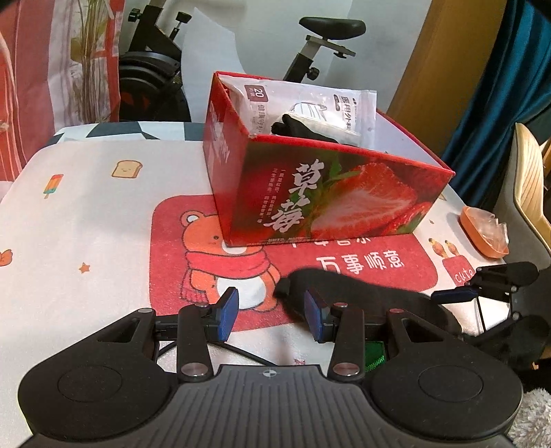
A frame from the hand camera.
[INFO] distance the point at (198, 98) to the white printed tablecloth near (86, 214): 65 centimetres
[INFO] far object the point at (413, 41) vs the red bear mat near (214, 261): The point at (413, 41)
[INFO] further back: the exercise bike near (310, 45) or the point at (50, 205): The exercise bike near (310, 45)
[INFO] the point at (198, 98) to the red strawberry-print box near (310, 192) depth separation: 50 centimetres
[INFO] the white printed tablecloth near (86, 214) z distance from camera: 25 centimetres
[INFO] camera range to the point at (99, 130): 38 centimetres
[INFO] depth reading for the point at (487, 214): 43 centimetres
